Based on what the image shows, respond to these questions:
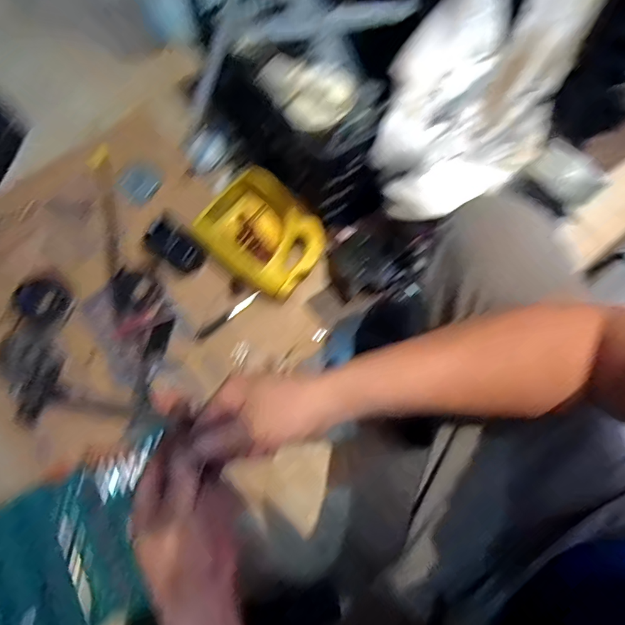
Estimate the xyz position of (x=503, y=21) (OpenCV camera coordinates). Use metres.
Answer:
(0.320, -0.487, 0.698)

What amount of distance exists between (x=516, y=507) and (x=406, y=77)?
707 millimetres

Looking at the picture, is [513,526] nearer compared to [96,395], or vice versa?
[513,526]

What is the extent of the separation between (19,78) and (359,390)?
46.64 inches

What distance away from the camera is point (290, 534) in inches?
27.23

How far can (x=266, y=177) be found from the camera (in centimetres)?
80.7

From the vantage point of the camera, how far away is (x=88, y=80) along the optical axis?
1.084m

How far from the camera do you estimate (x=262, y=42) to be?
2.411 ft

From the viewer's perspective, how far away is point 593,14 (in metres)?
0.706

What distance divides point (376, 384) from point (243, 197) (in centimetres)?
63.9

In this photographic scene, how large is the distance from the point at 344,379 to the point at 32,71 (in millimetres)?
1172

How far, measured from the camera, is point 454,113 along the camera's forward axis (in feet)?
2.322

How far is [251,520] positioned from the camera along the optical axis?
683 millimetres

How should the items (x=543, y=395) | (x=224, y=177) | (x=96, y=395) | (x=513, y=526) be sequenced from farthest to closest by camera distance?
(x=224, y=177) > (x=96, y=395) > (x=513, y=526) > (x=543, y=395)

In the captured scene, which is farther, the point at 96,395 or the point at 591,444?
the point at 96,395

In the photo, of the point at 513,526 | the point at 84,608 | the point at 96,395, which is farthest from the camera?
the point at 96,395

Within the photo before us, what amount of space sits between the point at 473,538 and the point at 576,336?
21.5cm

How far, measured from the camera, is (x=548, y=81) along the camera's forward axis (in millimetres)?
806

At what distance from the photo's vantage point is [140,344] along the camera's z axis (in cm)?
84.4

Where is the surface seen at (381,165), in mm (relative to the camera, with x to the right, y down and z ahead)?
(117, -247, 703)

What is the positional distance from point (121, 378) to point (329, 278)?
1.497ft

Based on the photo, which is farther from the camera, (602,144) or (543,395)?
(602,144)

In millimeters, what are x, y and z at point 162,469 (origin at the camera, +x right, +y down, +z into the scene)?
(-121, 127, 337)
